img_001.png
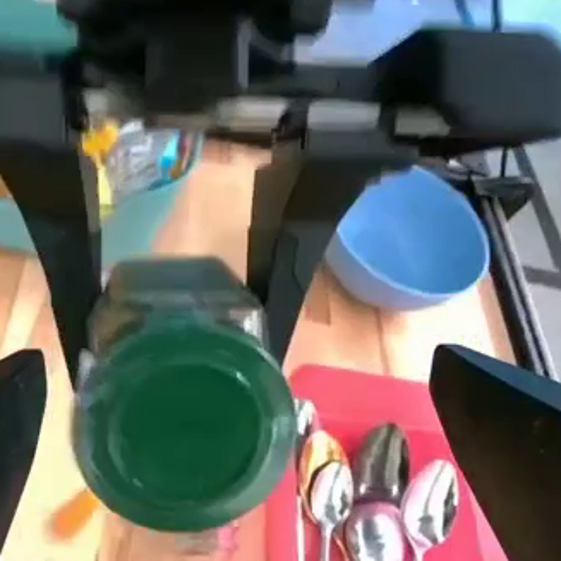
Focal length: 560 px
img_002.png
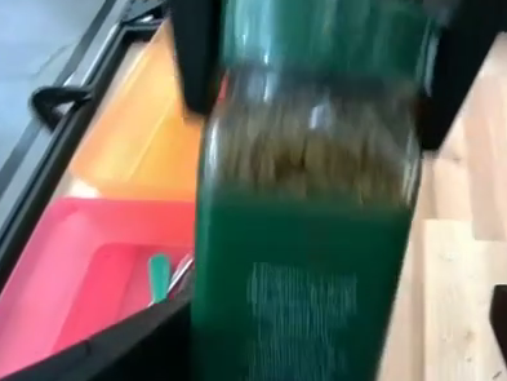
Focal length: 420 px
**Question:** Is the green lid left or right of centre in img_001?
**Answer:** left

